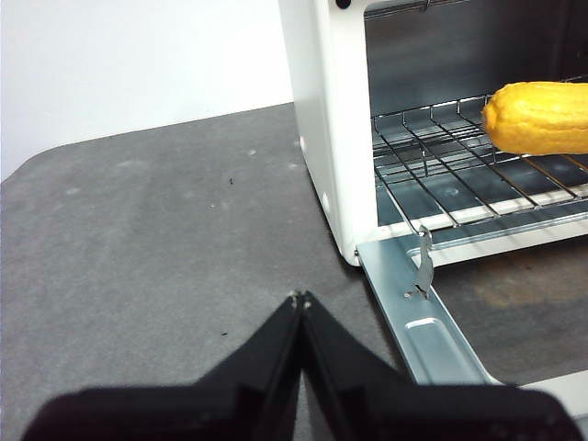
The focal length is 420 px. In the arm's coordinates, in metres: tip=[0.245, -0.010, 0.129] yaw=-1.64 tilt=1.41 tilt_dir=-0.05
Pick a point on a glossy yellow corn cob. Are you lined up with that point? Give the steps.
Glossy yellow corn cob: at (539, 117)
Spot straight below the gripper: below the image
Error right in the image ≈ 0.143 m
Error up in the image ≈ 0.153 m
Image right, in the arm's axes = (cos(yaw), sin(yaw)) = (cos(-1.64), sin(-1.64)) = (-0.069, -0.998)
Image up, in the arm's axes = (-sin(yaw), cos(yaw)) = (0.998, -0.069)
Move = error right · image right + error up · image up = 0.143 · (-0.069, -0.998) + 0.153 · (0.998, -0.069) = (0.143, -0.153) m
Target = tip + move = (0.245, -0.010) + (0.143, -0.153) = (0.388, -0.163) m
Length of the move = √(0.143² + (-0.153)²) = 0.209 m
Lined up (within 0.02 m)? 0.209 ≥ 0.02, so no
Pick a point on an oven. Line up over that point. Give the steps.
Oven: at (395, 78)
Spot straight below the gripper: below the image
Error right in the image ≈ 0.099 m
Error up in the image ≈ 0.363 m
Image right, in the arm's axes = (cos(yaw), sin(yaw)) = (cos(-1.64), sin(-1.64)) = (-0.069, -0.998)
Image up, in the arm's axes = (-sin(yaw), cos(yaw)) = (0.998, -0.069)
Move = error right · image right + error up · image up = 0.099 · (-0.069, -0.998) + 0.363 · (0.998, -0.069) = (0.355, -0.124) m
Target = tip + move = (0.245, -0.010) + (0.355, -0.124) = (0.600, -0.134) m
Length of the move = √(0.355² + (-0.124)²) = 0.376 m
Lined up before moving (within 0.02 m)? 0.376 ≥ 0.02, so no
